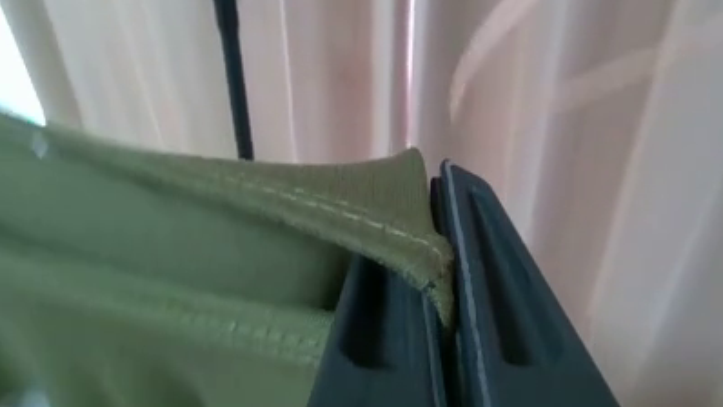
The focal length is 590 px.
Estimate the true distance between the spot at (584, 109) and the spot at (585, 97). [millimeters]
14
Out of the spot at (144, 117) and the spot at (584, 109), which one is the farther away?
spot at (144, 117)
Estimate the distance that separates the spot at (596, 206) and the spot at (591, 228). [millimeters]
31
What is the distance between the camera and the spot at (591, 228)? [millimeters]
639
